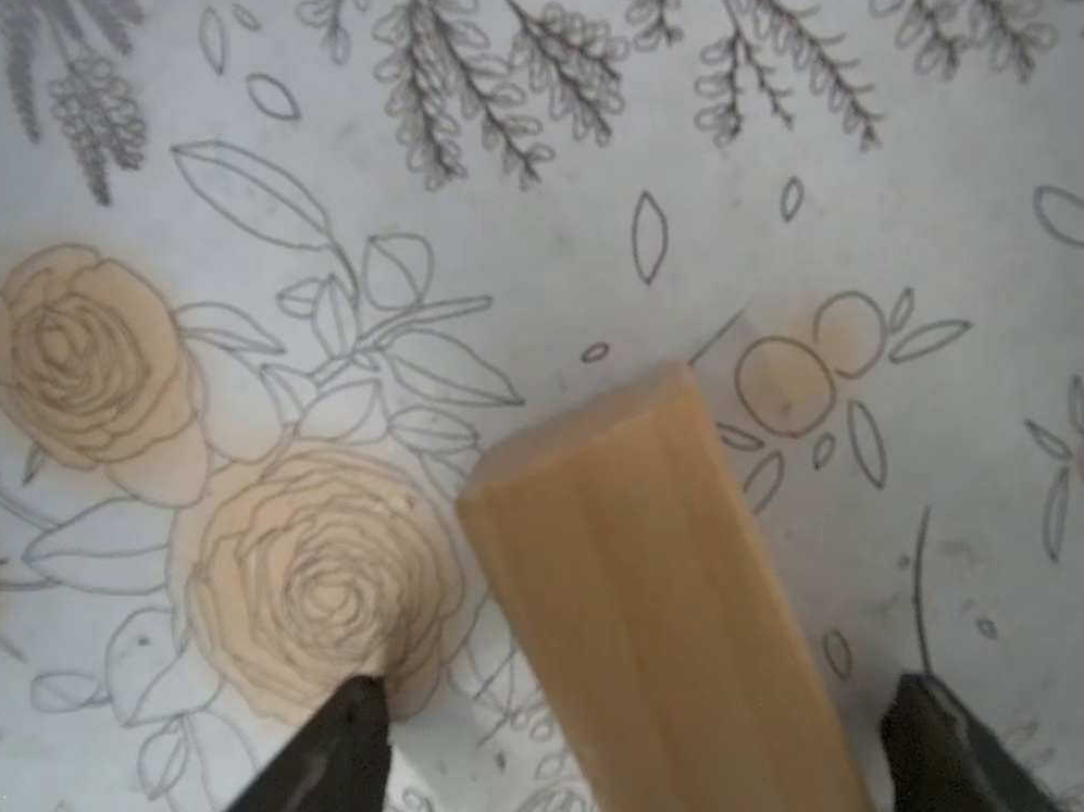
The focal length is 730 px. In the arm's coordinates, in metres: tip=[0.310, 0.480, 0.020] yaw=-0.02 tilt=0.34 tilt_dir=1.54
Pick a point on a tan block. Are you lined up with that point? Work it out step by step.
Tan block: pixel (657, 606)
Spot straight below the gripper: (643, 716)
Error right in the image ≈ 0.002 m
Error up in the image ≈ 0.021 m
Image right, in the arm's axes = (cos(yaw), sin(yaw)) = (cos(-0.02), sin(-0.02)) = (1.000, -0.020)
Image up, in the arm's axes = (-sin(yaw), cos(yaw)) = (0.020, 1.000)
Move = error right × image right + error up × image up = 0.002 × (1.000, -0.020) + 0.021 × (0.020, 1.000) = (0.002, 0.021) m
New position = tip + move = (0.310, 0.480) + (0.002, 0.021) = (0.312, 0.501) m
Length of the move = √(0.002² + 0.021²) = 0.021 m
Lined up (within 0.02 m)? 0.021 ≥ 0.02, so no
